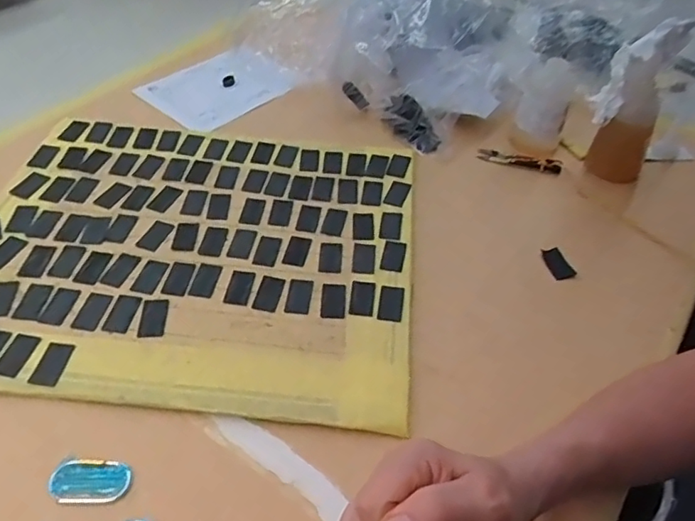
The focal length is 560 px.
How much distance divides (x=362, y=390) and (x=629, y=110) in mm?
420

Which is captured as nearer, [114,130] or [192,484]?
[192,484]

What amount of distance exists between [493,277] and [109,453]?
0.392 m

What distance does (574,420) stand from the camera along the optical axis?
14.93 inches

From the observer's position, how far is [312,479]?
16.90 inches

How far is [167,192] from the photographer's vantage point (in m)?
0.645

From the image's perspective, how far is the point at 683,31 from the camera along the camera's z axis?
0.525 metres

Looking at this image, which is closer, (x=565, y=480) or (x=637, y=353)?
(x=565, y=480)

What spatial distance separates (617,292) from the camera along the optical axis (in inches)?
22.17

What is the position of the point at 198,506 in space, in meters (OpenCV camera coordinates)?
(-0.112, 0.185, 0.419)

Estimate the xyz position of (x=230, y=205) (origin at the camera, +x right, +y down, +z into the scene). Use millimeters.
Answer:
(-134, -63, 637)

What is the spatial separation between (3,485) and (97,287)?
19.0 cm

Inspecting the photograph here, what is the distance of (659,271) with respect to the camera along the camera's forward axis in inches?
22.39

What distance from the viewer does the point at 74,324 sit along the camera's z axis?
51.4 cm

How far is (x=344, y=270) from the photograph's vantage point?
56.7 centimetres

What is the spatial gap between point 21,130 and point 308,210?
40.2 centimetres

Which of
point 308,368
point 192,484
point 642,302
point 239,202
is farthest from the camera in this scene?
point 239,202

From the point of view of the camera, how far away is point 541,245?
0.597m

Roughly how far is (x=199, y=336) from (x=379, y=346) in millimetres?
164

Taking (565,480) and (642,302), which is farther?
(642,302)

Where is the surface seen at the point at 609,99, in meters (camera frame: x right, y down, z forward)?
(0.286, -0.176, 0.609)

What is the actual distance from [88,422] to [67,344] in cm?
8.4

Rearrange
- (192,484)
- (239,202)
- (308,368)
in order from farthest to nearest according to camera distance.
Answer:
1. (239,202)
2. (308,368)
3. (192,484)
